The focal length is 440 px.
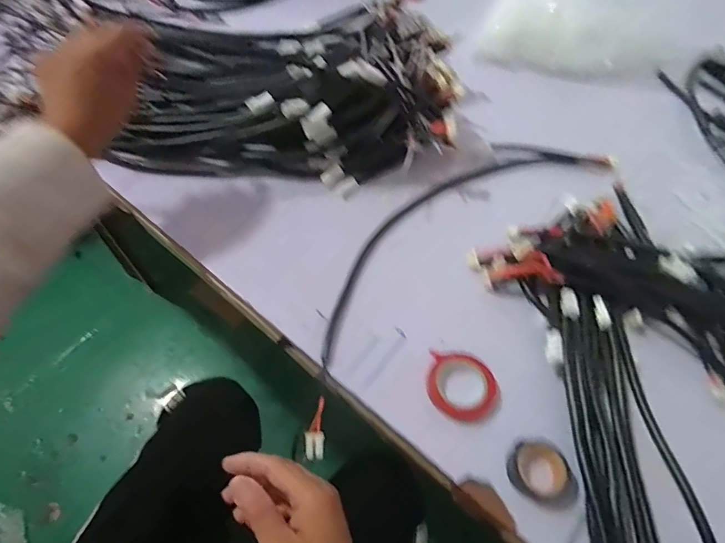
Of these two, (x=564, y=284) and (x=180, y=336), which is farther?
(x=180, y=336)

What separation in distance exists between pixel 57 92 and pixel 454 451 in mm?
463

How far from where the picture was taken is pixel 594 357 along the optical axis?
0.406 meters

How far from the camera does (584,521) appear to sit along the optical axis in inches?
13.64

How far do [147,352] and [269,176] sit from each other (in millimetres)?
937

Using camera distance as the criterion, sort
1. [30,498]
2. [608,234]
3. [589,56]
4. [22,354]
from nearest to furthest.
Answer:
[608,234], [589,56], [30,498], [22,354]

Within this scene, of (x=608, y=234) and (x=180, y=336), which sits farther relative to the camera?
(x=180, y=336)

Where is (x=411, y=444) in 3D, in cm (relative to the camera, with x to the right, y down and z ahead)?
(4.2, 15.1, 38.2)

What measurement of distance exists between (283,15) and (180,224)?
18.32 inches

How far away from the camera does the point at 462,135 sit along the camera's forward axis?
557 millimetres

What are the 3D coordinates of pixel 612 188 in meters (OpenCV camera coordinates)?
(0.294, -0.099, 0.536)

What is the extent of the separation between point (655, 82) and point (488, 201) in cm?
36.5

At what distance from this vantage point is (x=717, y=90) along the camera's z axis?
0.664m

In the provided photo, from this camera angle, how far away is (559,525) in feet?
1.142

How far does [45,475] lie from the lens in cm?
102.0

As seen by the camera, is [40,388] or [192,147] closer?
[192,147]

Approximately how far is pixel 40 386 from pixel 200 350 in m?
0.426

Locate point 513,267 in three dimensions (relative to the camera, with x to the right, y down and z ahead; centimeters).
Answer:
(15.0, -0.4, 44.6)

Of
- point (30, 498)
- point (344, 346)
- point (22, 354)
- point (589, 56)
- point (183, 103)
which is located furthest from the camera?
point (22, 354)

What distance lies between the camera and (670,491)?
0.346m

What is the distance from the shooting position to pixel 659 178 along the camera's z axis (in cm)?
56.5

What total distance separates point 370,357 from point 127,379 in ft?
3.454

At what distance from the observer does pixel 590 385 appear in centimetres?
39.1
